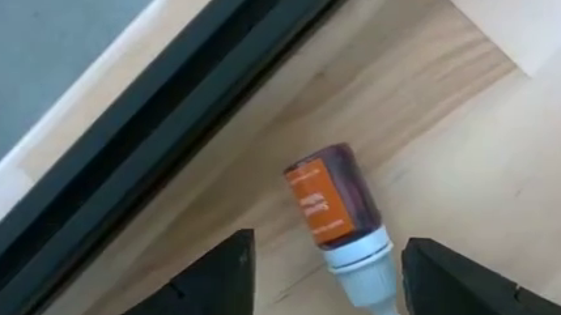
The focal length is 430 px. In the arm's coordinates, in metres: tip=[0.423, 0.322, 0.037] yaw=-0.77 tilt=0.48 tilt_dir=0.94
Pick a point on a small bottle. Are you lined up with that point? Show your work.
Small bottle: at (340, 228)
Going straight down, the gripper lands at: (334, 250)
Gap right in the image ≈ 0.002 m
Gap up in the image ≈ 0.006 m
Image right, in the arm's axes = (cos(yaw), sin(yaw)) = (cos(-0.77), sin(-0.77)) = (0.718, -0.696)
Image up, in the arm's axes = (-sin(yaw), cos(yaw)) = (0.696, 0.718)
Move = gap right × image right + gap up × image up = 0.002 × (0.718, -0.696) + 0.006 × (0.696, 0.718) = (0.006, 0.003) m
Target = tip + move = (0.423, 0.322) + (0.006, 0.003) = (0.429, 0.325) m
Length of the move = √(0.006² + 0.003²) = 0.007 m
Lined up (within 0.02 m)? 0.007 < 0.02, so yes
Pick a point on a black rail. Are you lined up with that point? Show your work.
Black rail: at (174, 93)
Going straight down, the gripper lands at: (334, 250)
Gap right in the image ≈ -0.040 m
Gap up in the image ≈ 0.040 m
Image right, in the arm's axes = (cos(yaw), sin(yaw)) = (cos(-0.77), sin(-0.77)) = (0.718, -0.696)
Image up, in the arm's axes = (-sin(yaw), cos(yaw)) = (0.696, 0.718)
Move = gap right × image right + gap up × image up = -0.040 × (0.718, -0.696) + 0.040 × (0.696, 0.718) = (-0.001, 0.057) m
Target = tip + move = (0.423, 0.322) + (-0.001, 0.057) = (0.422, 0.379) m
Length of the move = √((-0.001)² + 0.057²) = 0.057 m
Lined up (within 0.02 m)? 0.057 ≥ 0.02, so no
